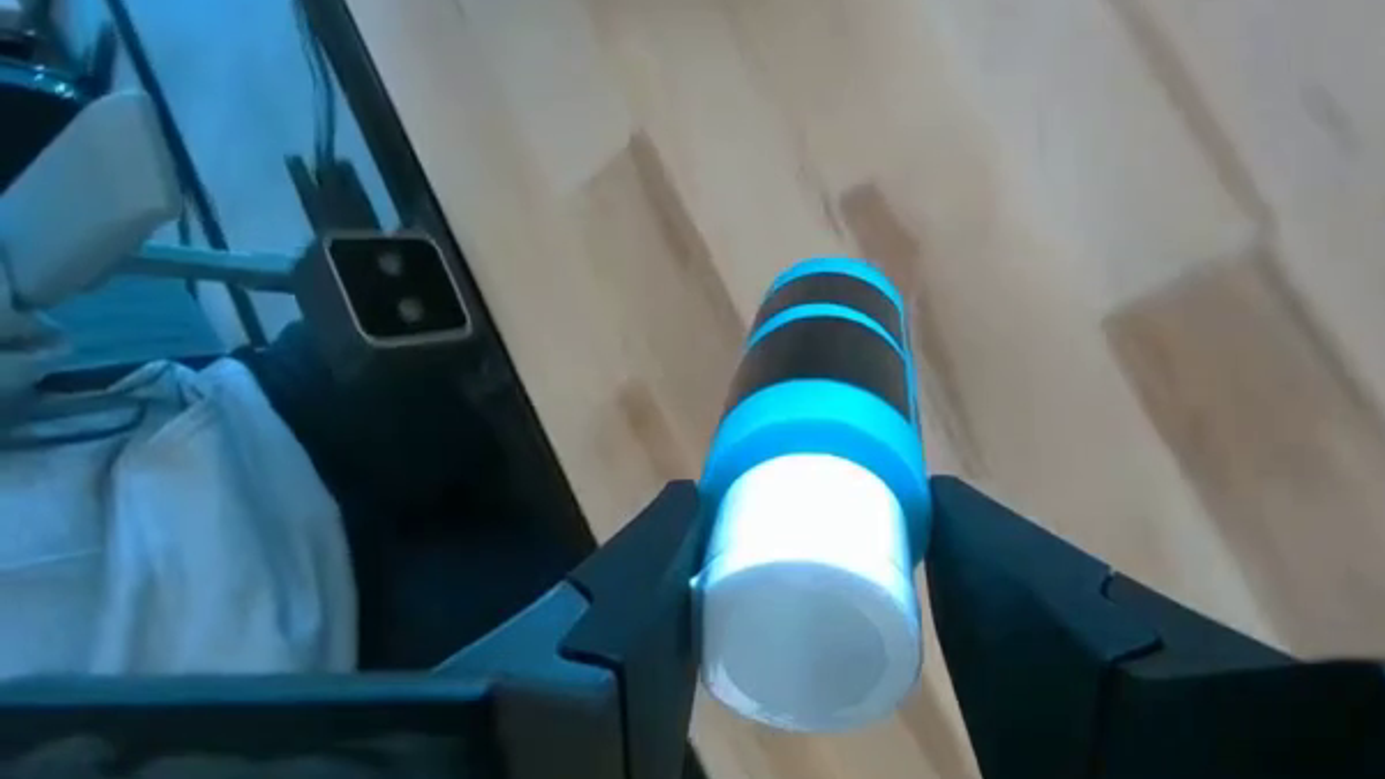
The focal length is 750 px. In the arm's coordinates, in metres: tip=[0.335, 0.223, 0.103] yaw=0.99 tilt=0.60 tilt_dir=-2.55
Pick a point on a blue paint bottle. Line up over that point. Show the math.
Blue paint bottle: at (812, 462)
Going straight down, the gripper lands at: (823, 505)
Gap right in the picture ≈ 0.004 m
Gap up in the picture ≈ 0.010 m
Picture right, in the arm's axes = (cos(yaw), sin(yaw)) = (cos(0.99), sin(0.99)) = (0.549, 0.836)
Picture up, in the arm's axes = (-sin(yaw), cos(yaw)) = (-0.836, 0.549)
Move = gap right * picture right + gap up * picture up = 0.004 * (0.549, 0.836) + 0.010 * (-0.836, 0.549) = (-0.006, 0.009) m
Goal = tip + move = (0.335, 0.223) + (-0.006, 0.009) = (0.329, 0.232) m
Length of the move = sqrt((-0.006)^2 + 0.009^2) = 0.011 m
Already lined up (within 0.02 m)? 0.011 < 0.02, so yes
